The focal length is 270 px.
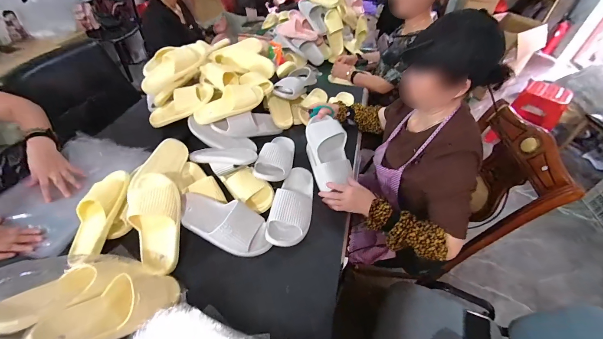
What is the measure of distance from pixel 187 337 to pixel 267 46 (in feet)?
4.385

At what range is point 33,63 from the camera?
44.58 inches

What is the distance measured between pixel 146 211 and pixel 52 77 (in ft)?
3.490

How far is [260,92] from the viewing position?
3.063ft

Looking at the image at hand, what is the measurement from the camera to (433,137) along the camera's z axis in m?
0.725

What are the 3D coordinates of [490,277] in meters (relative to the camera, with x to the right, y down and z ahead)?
(1.058, 0.605, 1.493)

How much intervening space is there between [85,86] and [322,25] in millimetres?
1334

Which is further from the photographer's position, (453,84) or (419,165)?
(419,165)

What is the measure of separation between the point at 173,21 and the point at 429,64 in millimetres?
1539

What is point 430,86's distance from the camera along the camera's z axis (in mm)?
665

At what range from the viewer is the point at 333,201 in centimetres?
76.8

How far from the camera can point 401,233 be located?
2.288 ft

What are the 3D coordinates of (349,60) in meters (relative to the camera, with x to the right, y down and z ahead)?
(0.277, -0.640, 1.561)

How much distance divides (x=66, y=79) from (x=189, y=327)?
1.378 metres

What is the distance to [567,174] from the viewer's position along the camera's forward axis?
2.401ft

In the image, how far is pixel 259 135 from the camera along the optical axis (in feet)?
3.077

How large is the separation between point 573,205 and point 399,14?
190.4 cm

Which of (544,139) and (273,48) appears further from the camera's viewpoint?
(273,48)

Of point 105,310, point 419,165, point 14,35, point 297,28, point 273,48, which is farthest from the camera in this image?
point 14,35

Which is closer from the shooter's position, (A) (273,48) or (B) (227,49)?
(B) (227,49)

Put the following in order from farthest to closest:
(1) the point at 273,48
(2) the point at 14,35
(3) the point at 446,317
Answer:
(2) the point at 14,35
(1) the point at 273,48
(3) the point at 446,317

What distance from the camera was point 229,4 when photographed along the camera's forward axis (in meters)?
2.376

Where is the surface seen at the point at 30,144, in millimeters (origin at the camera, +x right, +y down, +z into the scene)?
(-775, -71, 764)
